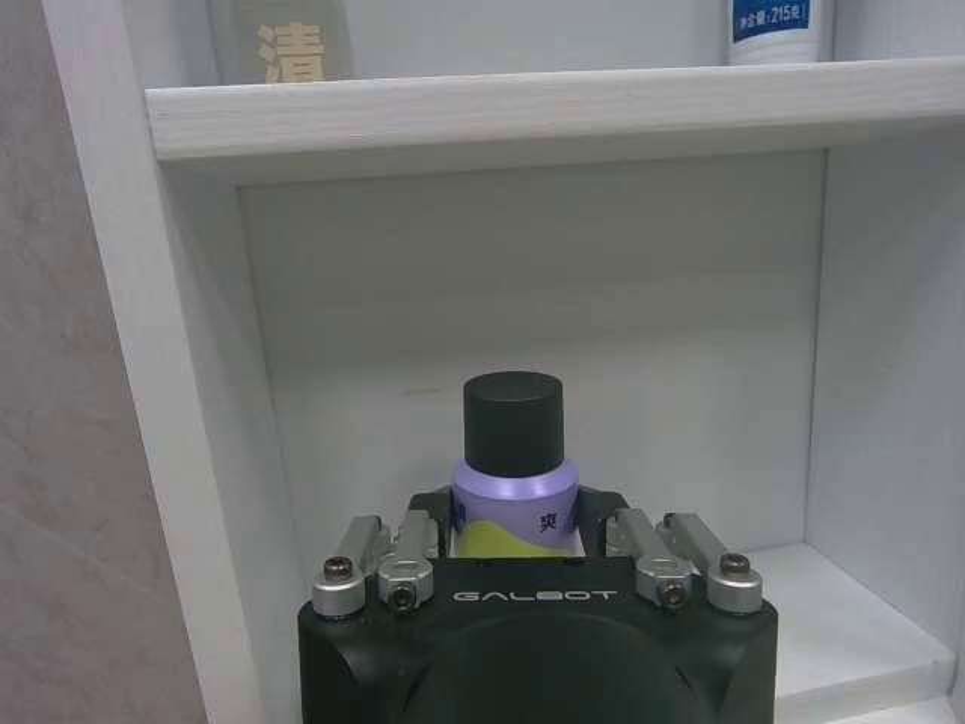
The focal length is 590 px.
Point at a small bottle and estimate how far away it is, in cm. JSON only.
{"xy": [772, 30], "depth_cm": 22.5}
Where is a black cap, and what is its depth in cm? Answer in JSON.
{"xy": [510, 408], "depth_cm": 20.0}
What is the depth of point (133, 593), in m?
0.260
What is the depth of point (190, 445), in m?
0.158
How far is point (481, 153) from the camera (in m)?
0.188
